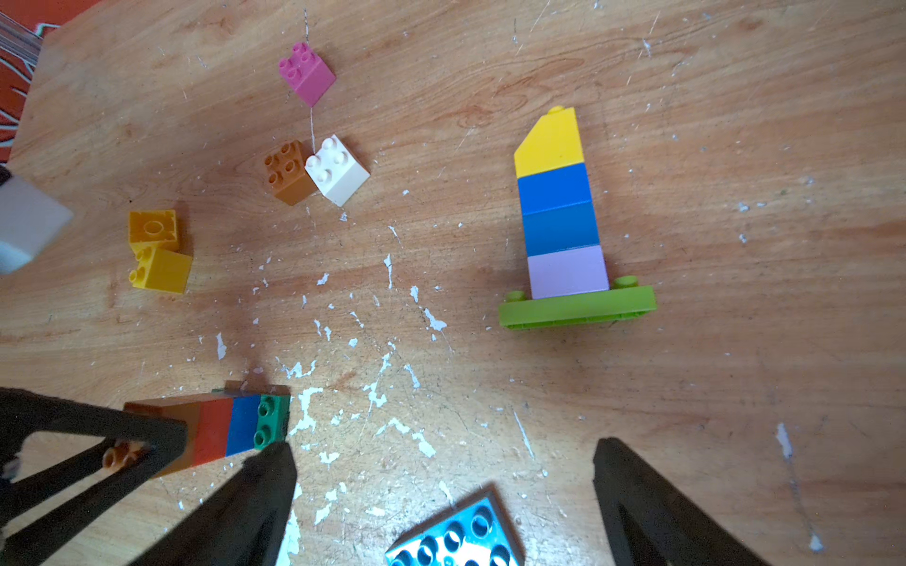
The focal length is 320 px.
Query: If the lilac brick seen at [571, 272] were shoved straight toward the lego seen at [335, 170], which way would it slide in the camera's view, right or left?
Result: left
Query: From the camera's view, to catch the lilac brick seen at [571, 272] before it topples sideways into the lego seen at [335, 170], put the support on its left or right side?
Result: left
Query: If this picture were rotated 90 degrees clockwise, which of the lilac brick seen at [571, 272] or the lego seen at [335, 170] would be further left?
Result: the lilac brick
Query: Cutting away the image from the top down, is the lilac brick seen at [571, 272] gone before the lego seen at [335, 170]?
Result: no
